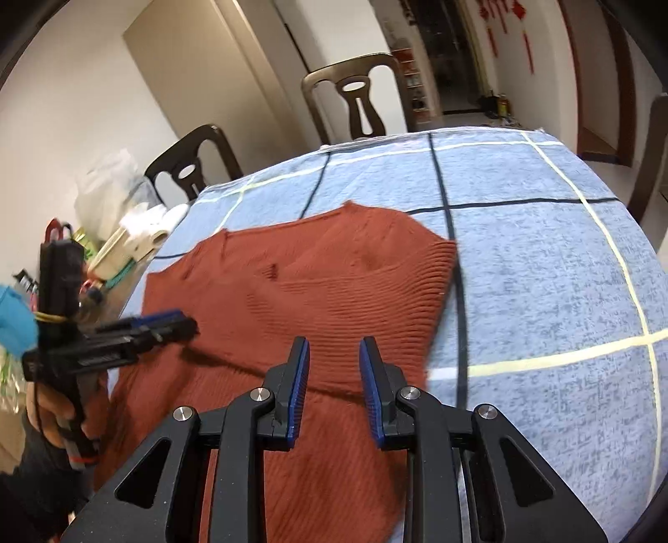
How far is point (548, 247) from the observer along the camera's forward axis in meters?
0.148

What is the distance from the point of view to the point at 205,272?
11.40 inches

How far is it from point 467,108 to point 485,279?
3506mm

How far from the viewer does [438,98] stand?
7.870 ft

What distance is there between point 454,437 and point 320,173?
14.57 inches

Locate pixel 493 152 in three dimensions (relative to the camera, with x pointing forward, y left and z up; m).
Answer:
(0.260, -0.214, 0.170)

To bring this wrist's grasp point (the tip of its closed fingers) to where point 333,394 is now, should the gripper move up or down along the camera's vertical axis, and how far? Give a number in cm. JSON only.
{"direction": "down", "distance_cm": 3.1}

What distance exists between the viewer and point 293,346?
110 mm

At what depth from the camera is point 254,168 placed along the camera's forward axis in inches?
42.22

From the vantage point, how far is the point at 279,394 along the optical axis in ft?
0.264

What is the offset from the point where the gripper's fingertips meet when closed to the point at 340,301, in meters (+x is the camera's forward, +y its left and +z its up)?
(0.057, -0.005, 0.022)

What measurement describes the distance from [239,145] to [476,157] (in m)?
1.053

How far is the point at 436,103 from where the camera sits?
2.400 metres

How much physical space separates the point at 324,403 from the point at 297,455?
0.037m

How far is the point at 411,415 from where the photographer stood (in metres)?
0.071

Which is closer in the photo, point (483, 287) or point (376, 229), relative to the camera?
point (483, 287)

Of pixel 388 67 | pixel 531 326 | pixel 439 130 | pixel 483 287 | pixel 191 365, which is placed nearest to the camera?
pixel 531 326

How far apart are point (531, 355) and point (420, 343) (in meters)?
0.071

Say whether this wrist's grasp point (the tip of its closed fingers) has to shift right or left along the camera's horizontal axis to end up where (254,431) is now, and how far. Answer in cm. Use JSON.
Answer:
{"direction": "left", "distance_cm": 2.3}

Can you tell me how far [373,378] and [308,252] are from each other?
0.550 ft

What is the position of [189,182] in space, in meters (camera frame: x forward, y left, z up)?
(0.756, 0.499, 0.344)

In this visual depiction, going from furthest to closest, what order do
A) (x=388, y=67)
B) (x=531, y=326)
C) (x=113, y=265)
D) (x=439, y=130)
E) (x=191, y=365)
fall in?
1. (x=388, y=67)
2. (x=113, y=265)
3. (x=439, y=130)
4. (x=191, y=365)
5. (x=531, y=326)

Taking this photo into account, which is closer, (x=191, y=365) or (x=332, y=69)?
(x=191, y=365)

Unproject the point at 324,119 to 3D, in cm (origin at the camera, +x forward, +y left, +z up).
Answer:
(90.4, 3.0, 65.8)

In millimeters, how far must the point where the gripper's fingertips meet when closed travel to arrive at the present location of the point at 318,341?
41

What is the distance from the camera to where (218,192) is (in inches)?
18.96

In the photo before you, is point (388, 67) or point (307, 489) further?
point (388, 67)
